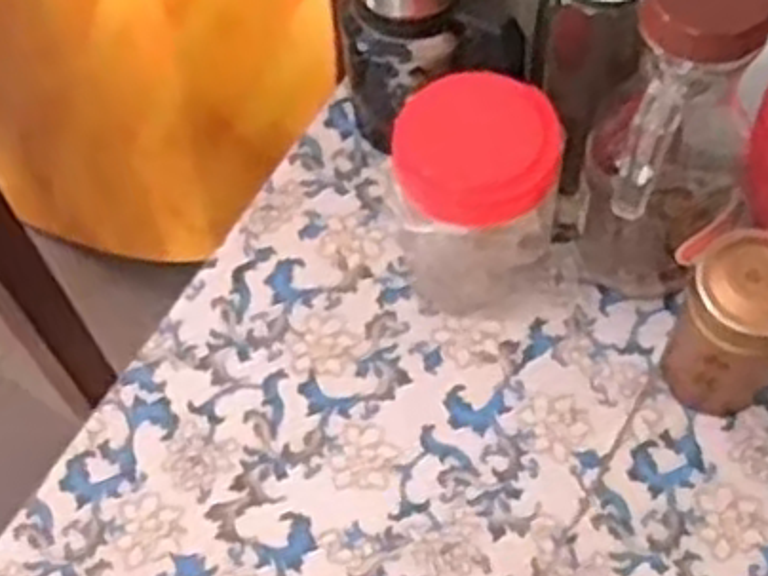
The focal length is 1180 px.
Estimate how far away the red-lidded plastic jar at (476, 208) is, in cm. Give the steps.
Edge pixels: (475, 71), (475, 313)
Real size ≈ 14.8 cm
Size in pixels = 313 - 71 = 242 px
Depth = focal length * real size / size in pixels = 1180 * 14.8 / 242 = 72.2 cm
